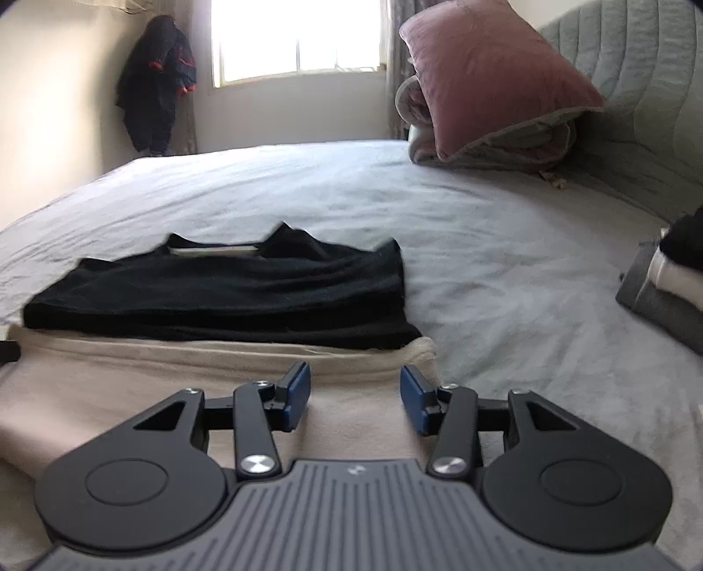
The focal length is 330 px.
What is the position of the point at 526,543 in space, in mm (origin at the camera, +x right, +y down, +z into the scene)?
(27, 39, 34)

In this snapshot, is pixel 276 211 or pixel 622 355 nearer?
pixel 622 355

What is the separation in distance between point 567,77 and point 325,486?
2.379 feet

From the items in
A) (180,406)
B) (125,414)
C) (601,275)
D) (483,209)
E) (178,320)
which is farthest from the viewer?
(483,209)

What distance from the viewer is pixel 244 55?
1986 mm

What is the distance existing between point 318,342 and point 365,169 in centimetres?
58.4

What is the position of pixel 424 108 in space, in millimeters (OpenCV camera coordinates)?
(185, -480, 749)

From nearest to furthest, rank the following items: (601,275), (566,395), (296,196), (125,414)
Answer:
(125,414) → (566,395) → (601,275) → (296,196)

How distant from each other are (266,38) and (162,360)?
273.4 cm

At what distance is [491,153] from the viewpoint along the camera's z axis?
727 millimetres

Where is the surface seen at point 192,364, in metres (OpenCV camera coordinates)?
(-0.093, 0.042, 0.169)

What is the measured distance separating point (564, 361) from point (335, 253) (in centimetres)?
21.1

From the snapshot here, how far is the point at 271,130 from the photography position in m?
2.20

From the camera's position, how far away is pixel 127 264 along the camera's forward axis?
0.956 feet

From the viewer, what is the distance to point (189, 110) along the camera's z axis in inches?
81.64

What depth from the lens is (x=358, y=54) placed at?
2017mm

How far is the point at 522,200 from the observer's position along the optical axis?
1.536 feet

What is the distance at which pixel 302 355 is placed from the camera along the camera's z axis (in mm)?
173

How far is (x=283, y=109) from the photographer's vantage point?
2.13 meters

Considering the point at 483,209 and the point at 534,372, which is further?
the point at 483,209

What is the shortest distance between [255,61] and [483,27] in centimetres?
219.0

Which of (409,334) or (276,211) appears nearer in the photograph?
(409,334)

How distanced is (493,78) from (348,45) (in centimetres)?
208.8
